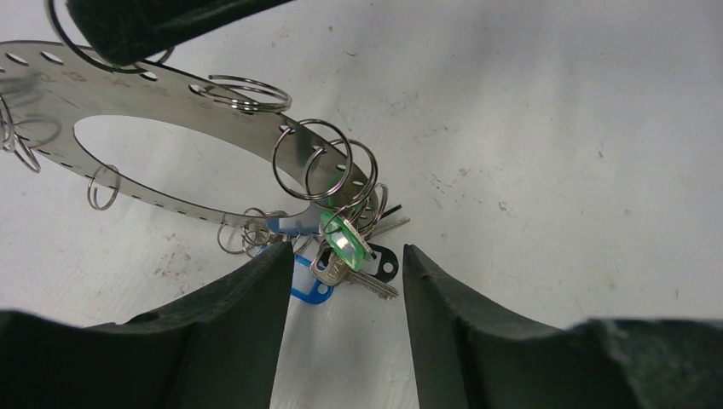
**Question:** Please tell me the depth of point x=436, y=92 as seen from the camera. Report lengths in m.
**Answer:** The estimated depth of point x=436, y=92 from the camera is 0.271 m.

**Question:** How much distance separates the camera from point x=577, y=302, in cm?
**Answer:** In this image, the depth of point x=577, y=302 is roughly 22.4 cm.

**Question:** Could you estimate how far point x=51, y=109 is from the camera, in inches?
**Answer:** From the viewpoint of this photo, point x=51, y=109 is 4.1 in away.

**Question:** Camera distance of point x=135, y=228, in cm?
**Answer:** Point x=135, y=228 sits 21.9 cm from the camera.

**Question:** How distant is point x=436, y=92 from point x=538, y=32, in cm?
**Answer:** Measured point to point, point x=538, y=32 and point x=436, y=92 are 11.1 cm apart.

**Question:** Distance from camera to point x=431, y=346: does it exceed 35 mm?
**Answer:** yes

